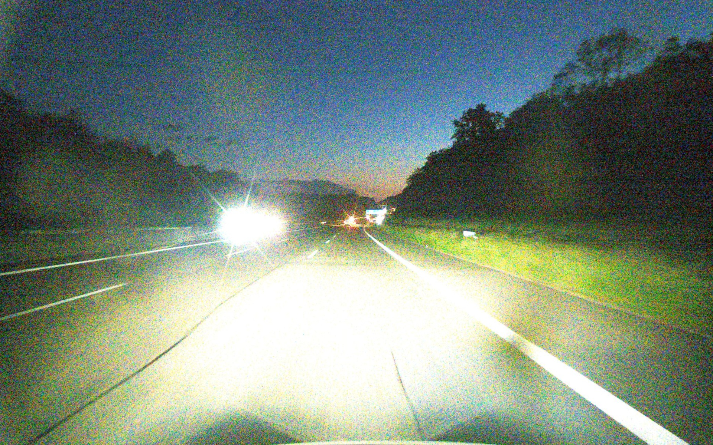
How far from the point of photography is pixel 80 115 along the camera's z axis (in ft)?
251

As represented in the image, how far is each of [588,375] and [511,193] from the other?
3329 centimetres

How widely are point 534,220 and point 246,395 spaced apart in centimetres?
2763

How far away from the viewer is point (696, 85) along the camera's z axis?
18.6 meters

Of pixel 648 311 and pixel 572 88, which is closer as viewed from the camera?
pixel 648 311

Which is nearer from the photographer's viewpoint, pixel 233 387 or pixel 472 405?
pixel 472 405

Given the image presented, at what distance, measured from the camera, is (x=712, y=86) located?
59.6ft

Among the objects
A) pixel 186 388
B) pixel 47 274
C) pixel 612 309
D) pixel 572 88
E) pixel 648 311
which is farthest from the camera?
pixel 572 88

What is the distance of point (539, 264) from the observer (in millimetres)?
17767

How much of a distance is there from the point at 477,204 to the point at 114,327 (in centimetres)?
4225

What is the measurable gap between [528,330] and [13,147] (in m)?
64.4

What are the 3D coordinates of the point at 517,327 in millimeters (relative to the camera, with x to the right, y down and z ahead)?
(2351, 1561, 9057)

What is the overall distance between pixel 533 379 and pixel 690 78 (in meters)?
16.3

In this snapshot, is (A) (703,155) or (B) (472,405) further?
(A) (703,155)

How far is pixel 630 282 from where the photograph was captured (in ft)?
40.2

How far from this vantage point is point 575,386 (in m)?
5.80

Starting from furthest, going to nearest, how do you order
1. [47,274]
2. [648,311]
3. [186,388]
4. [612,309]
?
[47,274]
[612,309]
[648,311]
[186,388]

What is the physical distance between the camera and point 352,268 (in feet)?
65.6

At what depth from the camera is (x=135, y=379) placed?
581 cm

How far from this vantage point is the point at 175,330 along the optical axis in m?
8.40

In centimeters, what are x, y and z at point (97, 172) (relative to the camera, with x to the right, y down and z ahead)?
(-3412, -564, 7737)

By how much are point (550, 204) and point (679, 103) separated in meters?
12.1

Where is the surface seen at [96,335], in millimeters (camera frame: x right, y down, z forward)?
(-3482, 1463, 7852)
